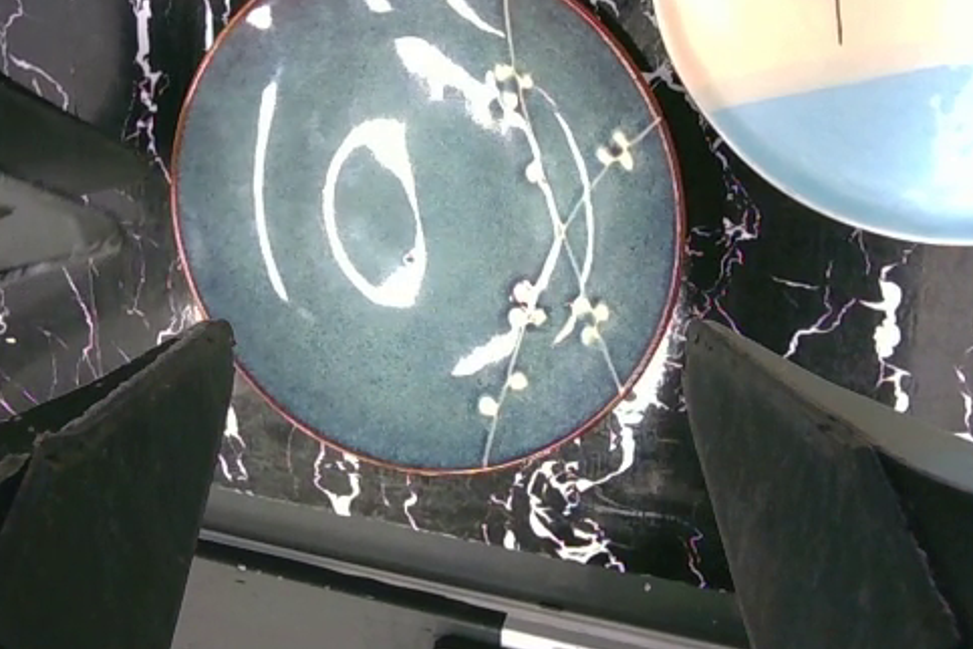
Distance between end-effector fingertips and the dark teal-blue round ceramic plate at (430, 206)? about 17.9 centimeters
